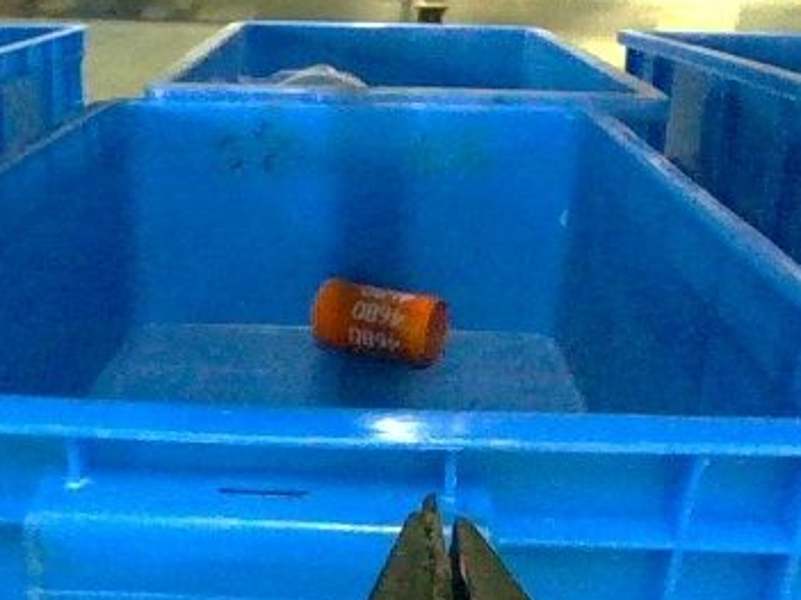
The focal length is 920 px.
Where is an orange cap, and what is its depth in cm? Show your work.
Position in the image: (379, 322)
Edge pixels: (311, 310), (445, 335)
Apparent size = √((445 − 311)² + (335 − 310)²) = 136 px
Physical size ≈ 8.7 cm
Distance from the camera = focal length × physical size ÷ apparent size = 920 × 8.7 ÷ 136 = 58.9 cm
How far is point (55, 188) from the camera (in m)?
0.49
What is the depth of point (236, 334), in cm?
62.3
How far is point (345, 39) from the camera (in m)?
0.99
